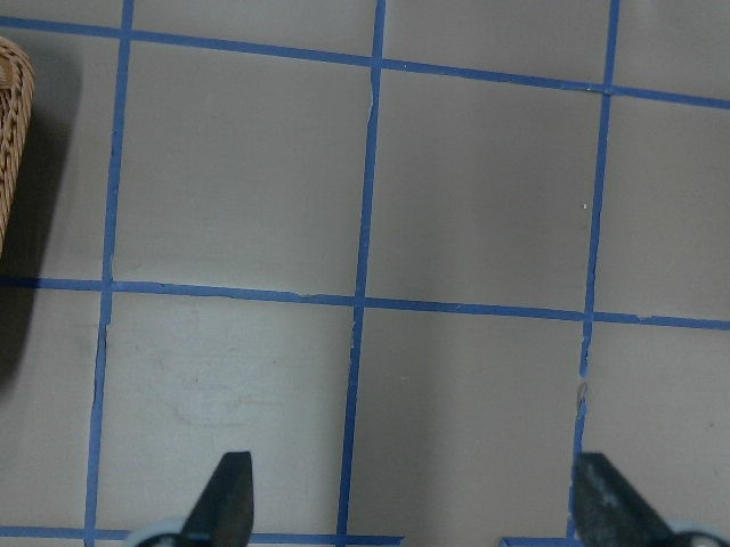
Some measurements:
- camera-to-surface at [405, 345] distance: 21 in
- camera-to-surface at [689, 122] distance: 22 in
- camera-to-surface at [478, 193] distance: 21 in
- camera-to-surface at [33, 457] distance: 19 in
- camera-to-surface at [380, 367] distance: 21 in
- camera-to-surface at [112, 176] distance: 20 in
